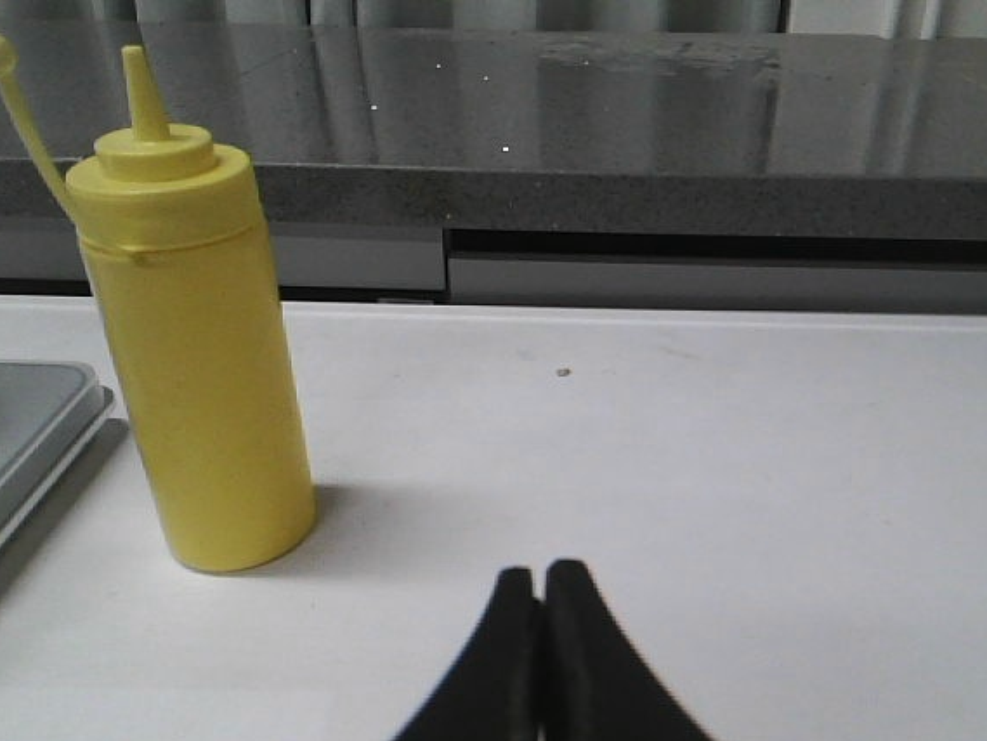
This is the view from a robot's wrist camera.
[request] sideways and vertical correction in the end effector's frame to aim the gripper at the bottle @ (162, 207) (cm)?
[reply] To center the bottle @ (162, 207) on the tool axis, the gripper moves 12.6 centimeters to the left and 3.1 centimeters up.
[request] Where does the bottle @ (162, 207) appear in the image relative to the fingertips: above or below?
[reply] The bottle @ (162, 207) appears above the fingertips in the image.
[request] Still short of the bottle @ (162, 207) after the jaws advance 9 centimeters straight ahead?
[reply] Yes.
